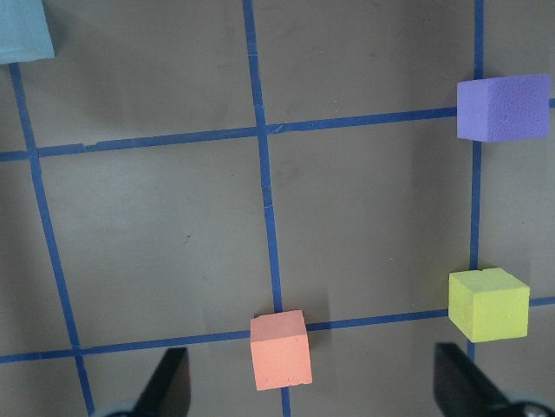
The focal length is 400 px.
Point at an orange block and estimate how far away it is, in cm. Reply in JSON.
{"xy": [278, 334], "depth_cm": 43.2}
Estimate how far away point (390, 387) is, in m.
0.51
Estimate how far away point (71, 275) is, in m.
0.46
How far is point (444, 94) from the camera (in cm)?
43.3
